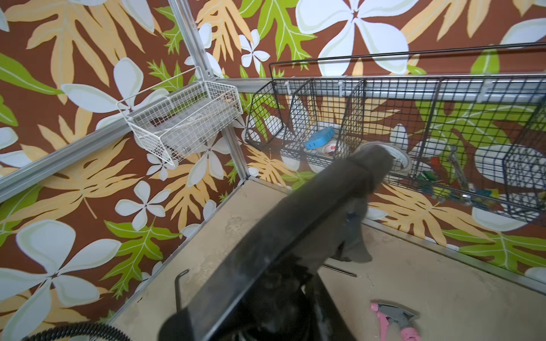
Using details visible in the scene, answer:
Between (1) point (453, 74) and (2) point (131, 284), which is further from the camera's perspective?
(2) point (131, 284)

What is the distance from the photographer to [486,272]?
17.02 inches

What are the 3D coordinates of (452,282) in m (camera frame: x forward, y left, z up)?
(0.433, -0.410, -0.238)

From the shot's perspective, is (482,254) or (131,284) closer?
(482,254)

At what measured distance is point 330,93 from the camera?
0.41m

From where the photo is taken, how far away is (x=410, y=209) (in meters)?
0.51

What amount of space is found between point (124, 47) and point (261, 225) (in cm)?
62.0

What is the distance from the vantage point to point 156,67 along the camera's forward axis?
534 mm

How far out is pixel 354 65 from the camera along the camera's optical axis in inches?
14.95

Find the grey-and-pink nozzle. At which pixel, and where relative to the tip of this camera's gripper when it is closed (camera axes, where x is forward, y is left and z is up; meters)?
[396, 319], offset (0.302, -0.258, -0.239)

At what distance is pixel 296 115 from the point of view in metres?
0.53

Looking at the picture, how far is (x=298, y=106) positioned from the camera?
0.51 m

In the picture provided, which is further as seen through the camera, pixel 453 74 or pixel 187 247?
pixel 187 247

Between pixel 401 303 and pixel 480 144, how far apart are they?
0.34 metres

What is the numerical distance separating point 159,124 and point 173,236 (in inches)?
14.91

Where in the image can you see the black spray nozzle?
[322, 212]

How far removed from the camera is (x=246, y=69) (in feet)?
1.79

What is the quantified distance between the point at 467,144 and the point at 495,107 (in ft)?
0.23

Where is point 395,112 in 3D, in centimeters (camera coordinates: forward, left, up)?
(38.8, -25.0, 10.9)
